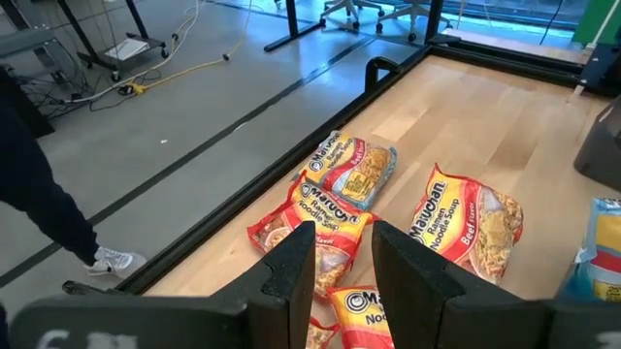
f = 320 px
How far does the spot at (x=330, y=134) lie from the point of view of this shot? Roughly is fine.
55 centimetres
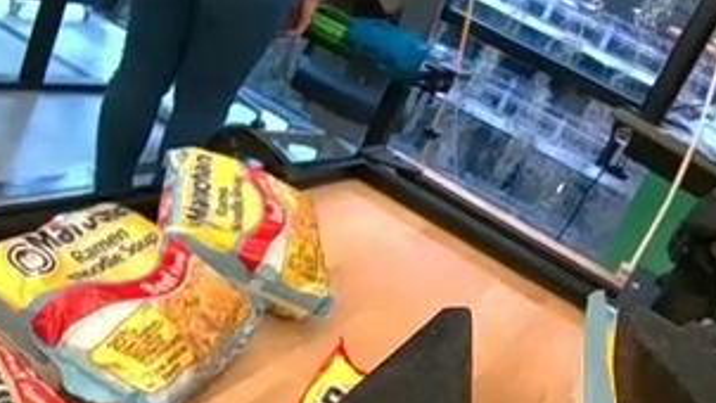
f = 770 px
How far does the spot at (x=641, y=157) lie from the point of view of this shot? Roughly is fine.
119 centimetres
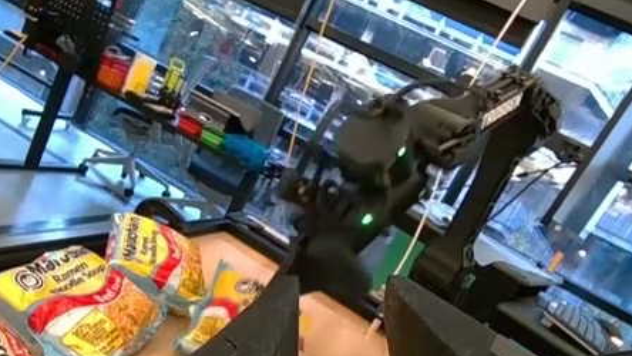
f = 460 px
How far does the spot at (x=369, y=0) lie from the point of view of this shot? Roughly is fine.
325 centimetres
